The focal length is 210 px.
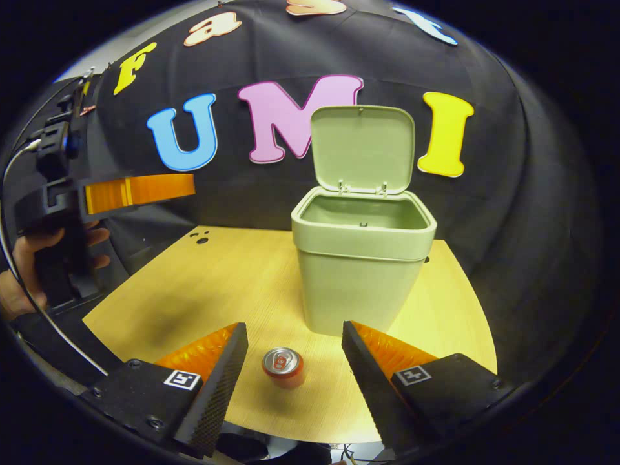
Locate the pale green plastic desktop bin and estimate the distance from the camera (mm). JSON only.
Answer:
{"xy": [362, 271], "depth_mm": 269}

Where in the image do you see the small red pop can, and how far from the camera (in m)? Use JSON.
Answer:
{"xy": [283, 367], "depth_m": 0.213}

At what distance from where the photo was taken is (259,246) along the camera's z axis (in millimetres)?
730

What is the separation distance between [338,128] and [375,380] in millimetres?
397

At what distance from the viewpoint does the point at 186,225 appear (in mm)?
888

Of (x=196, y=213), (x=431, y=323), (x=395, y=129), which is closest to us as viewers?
(x=395, y=129)

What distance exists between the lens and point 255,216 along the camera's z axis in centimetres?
78.3

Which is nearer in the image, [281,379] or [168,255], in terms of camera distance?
[281,379]

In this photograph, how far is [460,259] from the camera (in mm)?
700

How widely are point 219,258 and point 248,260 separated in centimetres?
11.6

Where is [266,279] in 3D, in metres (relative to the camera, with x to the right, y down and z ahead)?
(-0.119, 0.148, 0.553)

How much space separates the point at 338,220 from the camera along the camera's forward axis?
47.3 cm

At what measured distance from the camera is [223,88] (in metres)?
0.433

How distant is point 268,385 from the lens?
0.261 meters

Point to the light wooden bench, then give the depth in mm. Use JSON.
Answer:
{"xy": [225, 284], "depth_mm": 538}

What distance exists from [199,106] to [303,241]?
60.1 centimetres

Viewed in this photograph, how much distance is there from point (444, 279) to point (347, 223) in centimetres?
35.1

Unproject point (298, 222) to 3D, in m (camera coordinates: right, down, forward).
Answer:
(-0.014, -0.015, 0.267)

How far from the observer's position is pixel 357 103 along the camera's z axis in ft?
1.433
